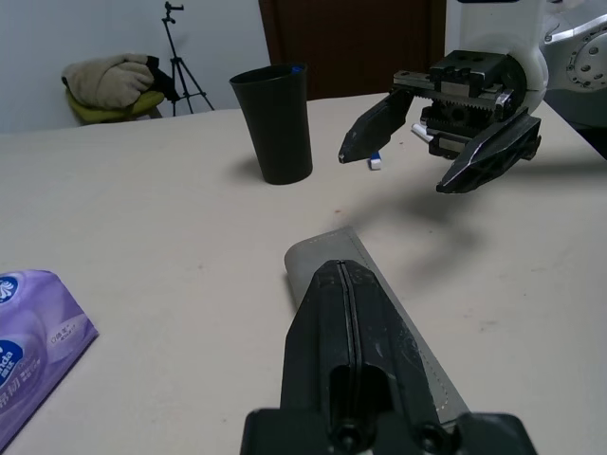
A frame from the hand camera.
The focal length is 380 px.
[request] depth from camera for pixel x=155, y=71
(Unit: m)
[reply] 1.60
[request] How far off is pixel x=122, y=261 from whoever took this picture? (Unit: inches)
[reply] 13
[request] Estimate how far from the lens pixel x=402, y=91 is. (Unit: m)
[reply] 0.25
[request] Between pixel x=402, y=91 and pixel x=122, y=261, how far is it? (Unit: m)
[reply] 0.28
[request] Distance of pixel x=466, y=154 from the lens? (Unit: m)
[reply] 0.20
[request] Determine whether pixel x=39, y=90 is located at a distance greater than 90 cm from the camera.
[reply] Yes
